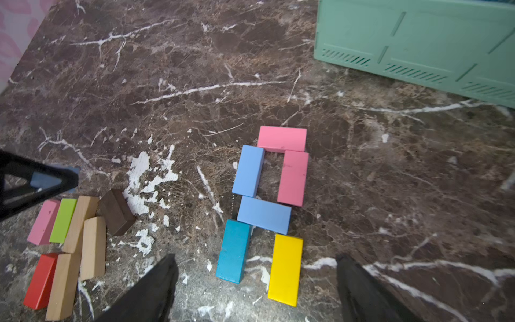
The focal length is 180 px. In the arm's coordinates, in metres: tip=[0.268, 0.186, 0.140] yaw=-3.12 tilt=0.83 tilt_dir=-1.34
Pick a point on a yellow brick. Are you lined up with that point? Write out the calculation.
Yellow brick: pixel (286, 270)
Going straight down, the gripper lands at: (279, 247)
Gap right in the picture ≈ 0.007 m
Gap up in the picture ≈ -0.021 m
Picture right, in the arm's axes = (cos(yaw), sin(yaw)) = (cos(-3.12), sin(-3.12)) = (-1.000, -0.022)
Picture up, in the arm's axes = (-sin(yaw), cos(yaw)) = (0.022, -1.000)
Move = gap right × picture right + gap up × picture up = 0.007 × (-1.000, -0.022) + (-0.021) × (0.022, -1.000) = (-0.007, 0.021) m
New position = tip + move = (0.268, 0.186) + (-0.007, 0.021) = (0.261, 0.207) m
Distance to move = √((-0.007)² + 0.021²) = 0.022 m
Lined up (within 0.02 m)? 0.022 ≥ 0.02, so no
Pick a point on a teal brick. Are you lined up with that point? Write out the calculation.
Teal brick: pixel (233, 251)
Going straight down, the gripper lands at: (279, 247)
Gap right in the picture ≈ -0.053 m
Gap up in the picture ≈ -0.006 m
Picture right, in the arm's axes = (cos(yaw), sin(yaw)) = (cos(-3.12), sin(-3.12)) = (-1.000, -0.022)
Picture up, in the arm's axes = (-sin(yaw), cos(yaw)) = (0.022, -1.000)
Move = gap right × picture right + gap up × picture up = -0.053 × (-1.000, -0.022) + (-0.006) × (0.022, -1.000) = (0.053, 0.007) m
New position = tip + move = (0.268, 0.186) + (0.053, 0.007) = (0.321, 0.193) m
Distance to move = √(0.053² + 0.007²) = 0.053 m
Lined up (within 0.02 m)? 0.053 ≥ 0.02, so no
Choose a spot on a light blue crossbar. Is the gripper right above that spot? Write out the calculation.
Light blue crossbar: pixel (263, 215)
Going straight down, the gripper lands at: (279, 247)
Gap right in the picture ≈ -0.017 m
Gap up in the picture ≈ 0.031 m
Picture right, in the arm's axes = (cos(yaw), sin(yaw)) = (cos(-3.12), sin(-3.12)) = (-1.000, -0.022)
Picture up, in the arm's axes = (-sin(yaw), cos(yaw)) = (0.022, -1.000)
Move = gap right × picture right + gap up × picture up = -0.017 × (-1.000, -0.022) + 0.031 × (0.022, -1.000) = (0.018, -0.031) m
New position = tip + move = (0.268, 0.186) + (0.018, -0.031) = (0.286, 0.155) m
Distance to move = √(0.018² + (-0.031)²) = 0.036 m
Lined up (within 0.02 m)? 0.036 ≥ 0.02, so no
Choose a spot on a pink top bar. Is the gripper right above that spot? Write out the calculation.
Pink top bar: pixel (282, 138)
Going straight down, the gripper lands at: (279, 247)
Gap right in the picture ≈ 0.009 m
Gap up in the picture ≈ 0.119 m
Picture right, in the arm's axes = (cos(yaw), sin(yaw)) = (cos(-3.12), sin(-3.12)) = (-1.000, -0.022)
Picture up, in the arm's axes = (-sin(yaw), cos(yaw)) = (0.022, -1.000)
Move = gap right × picture right + gap up × picture up = 0.009 × (-1.000, -0.022) + 0.119 × (0.022, -1.000) = (-0.006, -0.119) m
New position = tip + move = (0.268, 0.186) + (-0.006, -0.119) = (0.262, 0.067) m
Distance to move = √((-0.006)² + (-0.119)²) = 0.119 m
Lined up (within 0.02 m)? 0.119 ≥ 0.02, so no
